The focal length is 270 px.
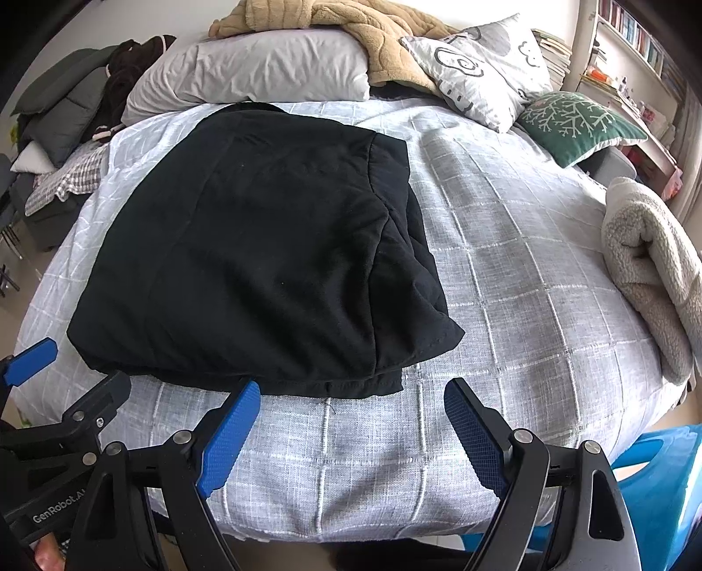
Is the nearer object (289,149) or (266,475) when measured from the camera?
(266,475)

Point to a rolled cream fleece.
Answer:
(649, 263)

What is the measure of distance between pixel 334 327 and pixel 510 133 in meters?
0.70

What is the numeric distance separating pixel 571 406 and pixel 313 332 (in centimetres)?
22.4

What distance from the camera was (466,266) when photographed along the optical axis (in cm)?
25.5

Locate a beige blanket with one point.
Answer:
(373, 39)

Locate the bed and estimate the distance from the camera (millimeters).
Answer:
[526,307], 226 millimeters

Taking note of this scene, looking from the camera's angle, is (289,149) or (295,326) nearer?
(295,326)

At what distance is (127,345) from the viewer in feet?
0.40

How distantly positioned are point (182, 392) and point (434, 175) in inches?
15.63

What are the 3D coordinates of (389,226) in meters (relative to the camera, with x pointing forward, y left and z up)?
(0.180, -0.024, 0.054)

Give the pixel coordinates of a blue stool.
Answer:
(658, 483)

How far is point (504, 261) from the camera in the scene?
0.26 metres

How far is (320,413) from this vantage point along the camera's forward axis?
0.19 m

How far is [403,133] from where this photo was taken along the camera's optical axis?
438mm

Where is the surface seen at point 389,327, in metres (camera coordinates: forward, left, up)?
(0.151, -0.020, -0.012)

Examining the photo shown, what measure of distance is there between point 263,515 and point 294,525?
0.080 ft

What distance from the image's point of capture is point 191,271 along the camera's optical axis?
5.87 inches

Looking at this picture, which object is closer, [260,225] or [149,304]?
[149,304]

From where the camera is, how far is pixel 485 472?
0.07 metres

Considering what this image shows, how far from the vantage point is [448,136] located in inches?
16.49

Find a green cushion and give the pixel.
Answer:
(575,123)
